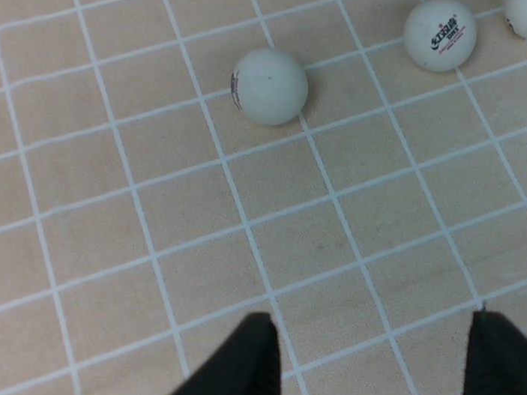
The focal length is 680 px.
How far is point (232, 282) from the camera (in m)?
0.336
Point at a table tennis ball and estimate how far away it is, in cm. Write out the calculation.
Position in the image: (439, 25)
Endpoints: (403, 34), (476, 34)
Size in the image = 476 − 403 = 73 px
Actual size ≈ 3.9 cm
Distance = focal length × actual size / size in the image = 680 × 3.9 / 73 = 36.3 cm
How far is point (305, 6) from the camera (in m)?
0.402
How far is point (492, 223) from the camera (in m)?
0.356
